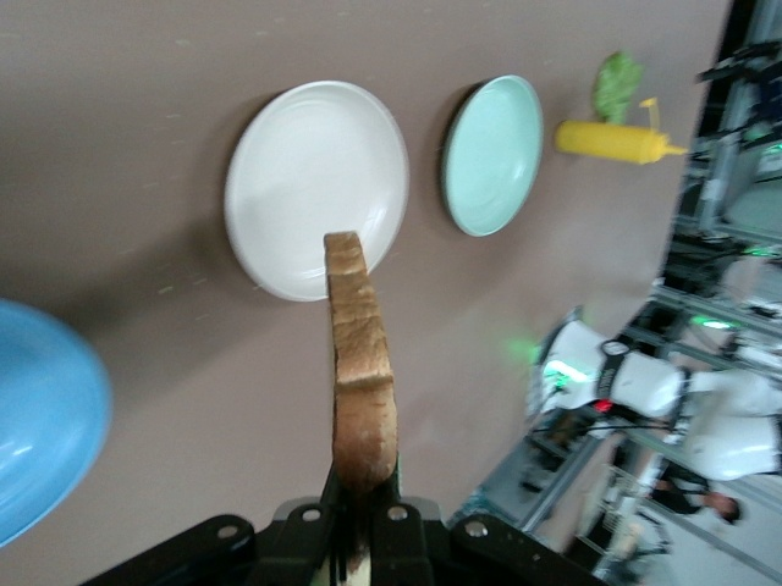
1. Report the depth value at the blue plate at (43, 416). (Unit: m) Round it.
0.34 m
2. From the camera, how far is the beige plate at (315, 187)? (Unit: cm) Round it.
45 cm
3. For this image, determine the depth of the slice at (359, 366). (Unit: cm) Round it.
14 cm
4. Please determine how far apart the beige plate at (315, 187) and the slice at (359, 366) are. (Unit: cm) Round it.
33 cm
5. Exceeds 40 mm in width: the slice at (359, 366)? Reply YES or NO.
NO
